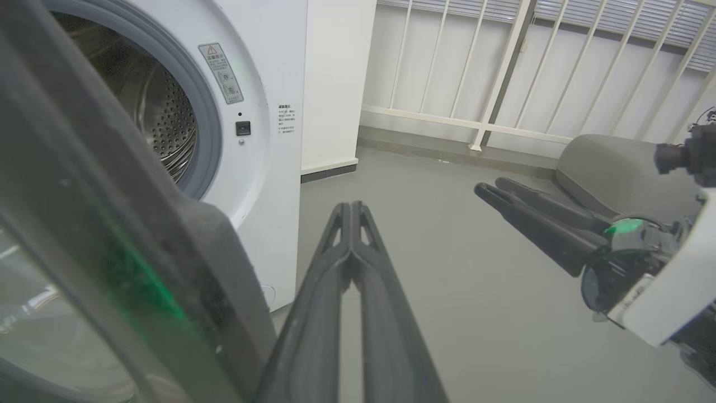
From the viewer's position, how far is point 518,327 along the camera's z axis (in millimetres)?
756

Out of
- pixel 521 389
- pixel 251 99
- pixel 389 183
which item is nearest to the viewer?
pixel 251 99

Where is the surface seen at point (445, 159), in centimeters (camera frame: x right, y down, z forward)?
(58.3, -22.1, 181.4)

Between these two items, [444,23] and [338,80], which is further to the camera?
[444,23]

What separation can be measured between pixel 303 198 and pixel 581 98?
1899 millimetres

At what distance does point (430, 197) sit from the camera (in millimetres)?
1345

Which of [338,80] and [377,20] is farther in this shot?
[377,20]

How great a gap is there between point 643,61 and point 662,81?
0.20 meters

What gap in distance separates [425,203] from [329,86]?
674 millimetres

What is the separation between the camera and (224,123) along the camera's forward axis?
41.4 cm

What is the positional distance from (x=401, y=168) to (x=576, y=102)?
127.7 centimetres

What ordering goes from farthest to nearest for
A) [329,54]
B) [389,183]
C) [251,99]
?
[389,183] > [329,54] > [251,99]

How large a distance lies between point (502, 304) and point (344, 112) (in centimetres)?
97.4

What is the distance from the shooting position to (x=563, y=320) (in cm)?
79.4

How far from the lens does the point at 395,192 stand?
1342 mm

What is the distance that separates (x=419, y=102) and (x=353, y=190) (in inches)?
37.41

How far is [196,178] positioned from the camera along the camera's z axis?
1.391 feet

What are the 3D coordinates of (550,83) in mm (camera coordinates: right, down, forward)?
(1245, -708, 1738)

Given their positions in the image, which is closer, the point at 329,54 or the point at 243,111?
the point at 243,111

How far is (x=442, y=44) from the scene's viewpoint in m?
1.68

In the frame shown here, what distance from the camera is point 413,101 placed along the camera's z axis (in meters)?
1.88

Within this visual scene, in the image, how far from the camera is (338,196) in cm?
123.0

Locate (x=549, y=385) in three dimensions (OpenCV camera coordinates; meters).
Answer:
(0.454, 0.453, 0.623)
